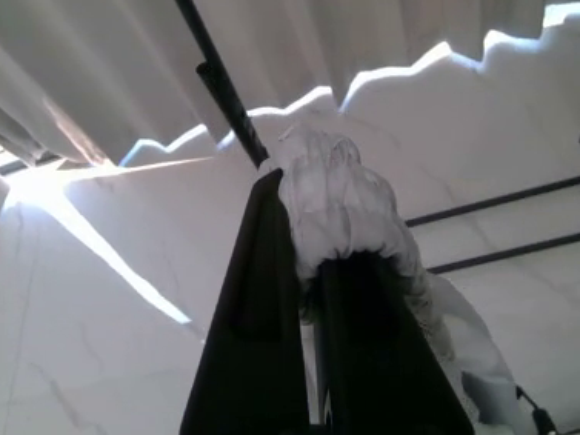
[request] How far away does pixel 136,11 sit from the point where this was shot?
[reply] Around 127 centimeters.
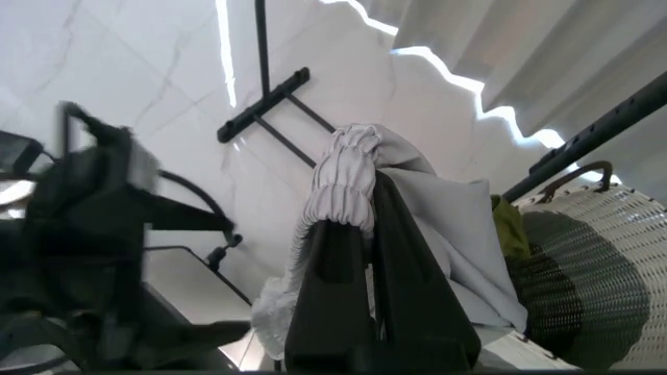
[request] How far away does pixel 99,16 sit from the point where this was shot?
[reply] Around 120 centimeters.
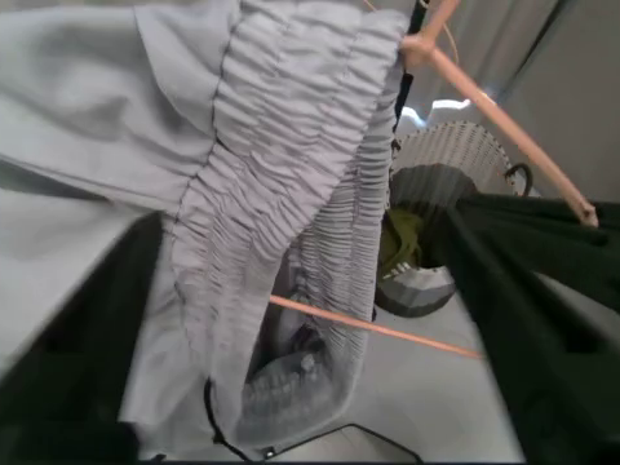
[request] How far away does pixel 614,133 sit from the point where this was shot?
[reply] Around 144 centimeters.
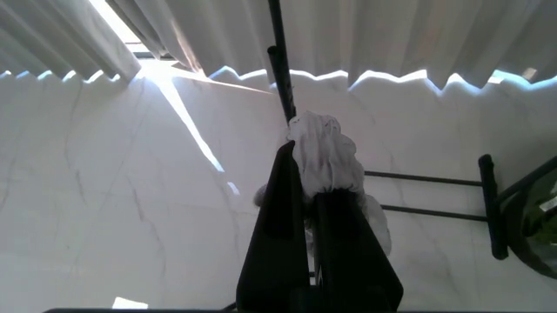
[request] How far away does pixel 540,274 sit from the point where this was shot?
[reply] Around 95 centimeters.
